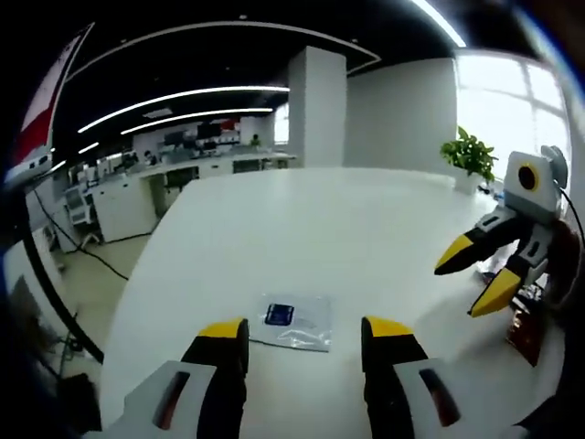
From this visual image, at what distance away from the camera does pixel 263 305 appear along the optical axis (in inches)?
6.16

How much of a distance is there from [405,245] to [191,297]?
0.28 m

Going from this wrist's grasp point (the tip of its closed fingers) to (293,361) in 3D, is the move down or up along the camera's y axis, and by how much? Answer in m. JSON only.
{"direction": "down", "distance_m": 0.037}

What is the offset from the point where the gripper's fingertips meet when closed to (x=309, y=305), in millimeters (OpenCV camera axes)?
(9, 14, 33)

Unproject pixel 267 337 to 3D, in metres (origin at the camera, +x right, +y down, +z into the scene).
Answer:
(-0.025, 0.078, 0.126)

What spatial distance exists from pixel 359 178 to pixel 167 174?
112.13 inches

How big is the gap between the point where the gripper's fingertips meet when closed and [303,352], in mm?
35

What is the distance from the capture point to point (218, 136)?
14.313ft

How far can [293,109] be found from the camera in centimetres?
271.0

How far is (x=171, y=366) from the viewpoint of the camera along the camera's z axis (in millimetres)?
47

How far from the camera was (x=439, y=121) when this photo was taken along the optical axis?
1790 mm

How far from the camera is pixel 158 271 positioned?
0.18 metres

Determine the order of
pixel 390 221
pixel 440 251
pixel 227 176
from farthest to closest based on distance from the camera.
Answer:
1. pixel 227 176
2. pixel 390 221
3. pixel 440 251

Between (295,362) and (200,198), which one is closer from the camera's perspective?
(295,362)

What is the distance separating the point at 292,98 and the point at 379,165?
187.5cm

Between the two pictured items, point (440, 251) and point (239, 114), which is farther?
point (239, 114)

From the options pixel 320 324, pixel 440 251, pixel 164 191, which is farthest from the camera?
pixel 164 191

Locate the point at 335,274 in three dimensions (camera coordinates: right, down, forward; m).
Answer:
(0.035, 0.046, 0.197)

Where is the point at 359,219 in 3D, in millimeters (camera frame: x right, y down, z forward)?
(105, -21, 340)

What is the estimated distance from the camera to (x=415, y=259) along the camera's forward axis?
0.22 m

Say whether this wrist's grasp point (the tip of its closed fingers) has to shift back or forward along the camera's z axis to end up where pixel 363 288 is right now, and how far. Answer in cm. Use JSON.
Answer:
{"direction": "forward", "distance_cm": 5.2}

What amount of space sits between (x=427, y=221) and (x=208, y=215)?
43.9cm

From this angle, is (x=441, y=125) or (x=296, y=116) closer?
(x=441, y=125)

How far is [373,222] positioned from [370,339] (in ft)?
0.89

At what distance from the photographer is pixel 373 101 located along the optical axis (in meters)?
2.74

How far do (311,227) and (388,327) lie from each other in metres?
0.23

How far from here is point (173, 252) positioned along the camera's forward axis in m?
0.22
